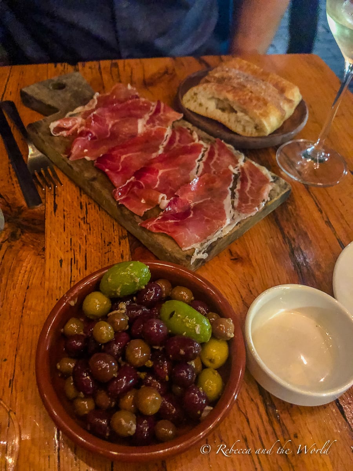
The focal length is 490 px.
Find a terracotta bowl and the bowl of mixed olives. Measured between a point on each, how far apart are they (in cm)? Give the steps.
Terracotta bowl: pixel (65, 407), depth ≈ 34.0 cm
Bowl of mixed olives: pixel (140, 361), depth ≈ 34.4 cm
Difference in the image plane ≈ 6.0 cm
Depth difference = 34.4 - 34.0 = 0.4 cm
Straight-line distance = sqrt(difference in the image plane^2 + depth difference^2) = sqrt(6.0^2 + 0.4^2) = 6.0 cm
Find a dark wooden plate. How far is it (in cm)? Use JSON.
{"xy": [233, 137], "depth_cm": 55.6}
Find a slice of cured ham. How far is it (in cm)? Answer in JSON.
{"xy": [213, 200], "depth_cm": 48.3}
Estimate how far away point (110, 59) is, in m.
0.682
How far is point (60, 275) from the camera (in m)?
0.436
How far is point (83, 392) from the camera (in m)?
0.339
